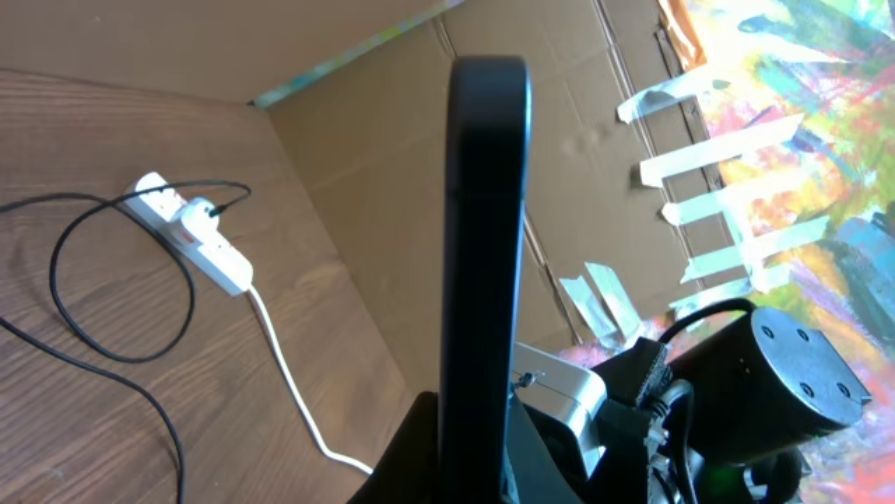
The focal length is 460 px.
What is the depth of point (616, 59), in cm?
94.1
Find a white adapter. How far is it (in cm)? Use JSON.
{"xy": [178, 217], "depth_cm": 58.8}
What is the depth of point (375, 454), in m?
0.880
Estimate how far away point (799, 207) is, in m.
0.978
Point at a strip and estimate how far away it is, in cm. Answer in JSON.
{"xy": [775, 132], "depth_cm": 94.8}
